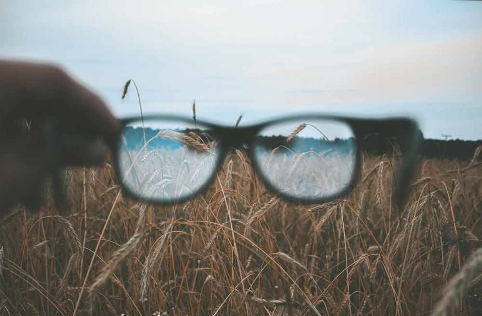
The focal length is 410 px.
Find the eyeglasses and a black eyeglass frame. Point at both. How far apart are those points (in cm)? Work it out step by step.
Eyeglasses: at (267, 146), depth ≈ 22.6 cm
Black eyeglass frame: at (248, 135), depth ≈ 22.9 cm
Difference across the image ≈ 1.2 cm
Depth difference = 22.9 − 22.6 = 0.3 cm
Distance = √(difference across the image² + depth difference²) = √(1.2² + 0.3²) = 1.2 cm
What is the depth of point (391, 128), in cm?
21.6
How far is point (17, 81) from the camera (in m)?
0.100
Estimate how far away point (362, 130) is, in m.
0.225
